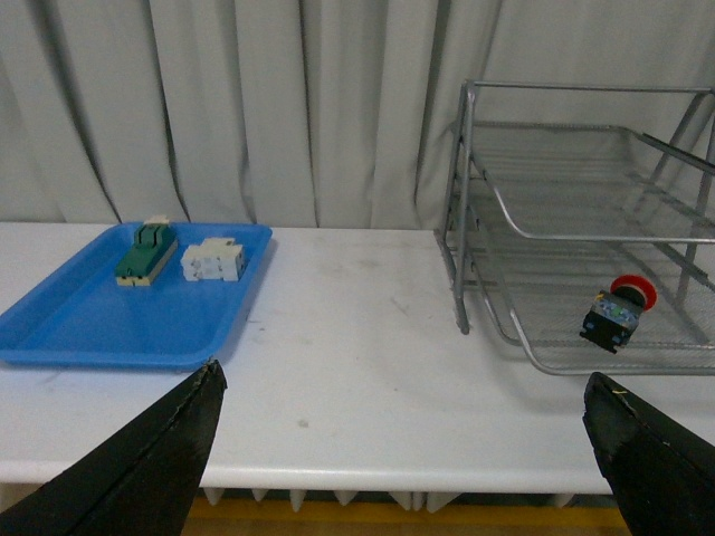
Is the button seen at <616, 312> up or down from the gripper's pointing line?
Move down.
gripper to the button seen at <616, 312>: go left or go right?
The button seen at <616, 312>? right.
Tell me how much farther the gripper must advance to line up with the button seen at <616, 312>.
Around 0.230 meters forward.
